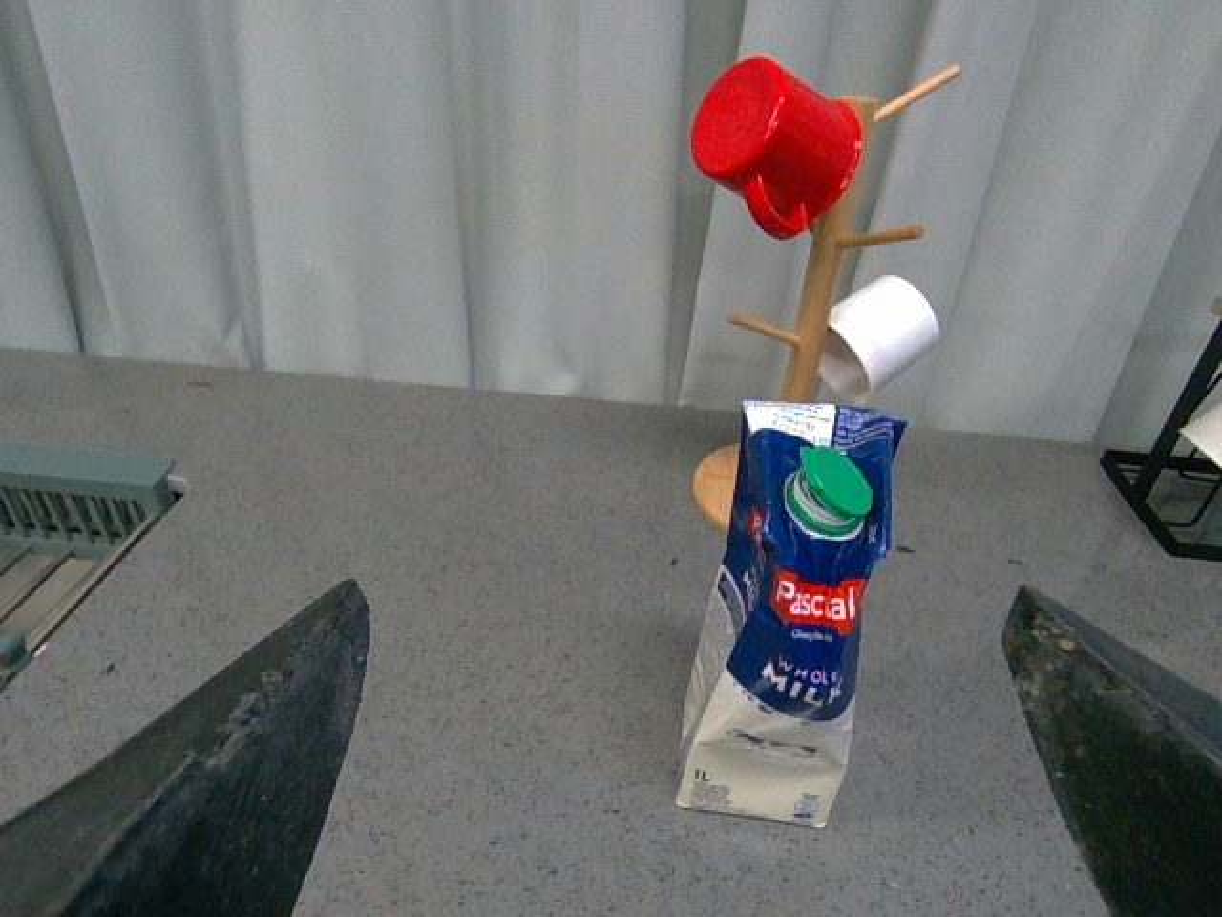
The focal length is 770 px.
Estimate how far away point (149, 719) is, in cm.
40.5
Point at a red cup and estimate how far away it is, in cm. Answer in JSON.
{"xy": [774, 142], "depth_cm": 39.4}
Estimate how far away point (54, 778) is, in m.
0.37
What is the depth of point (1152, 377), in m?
0.68
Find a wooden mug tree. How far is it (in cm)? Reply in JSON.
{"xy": [833, 239], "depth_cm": 47.0}
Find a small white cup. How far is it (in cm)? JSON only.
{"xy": [881, 329], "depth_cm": 50.8}
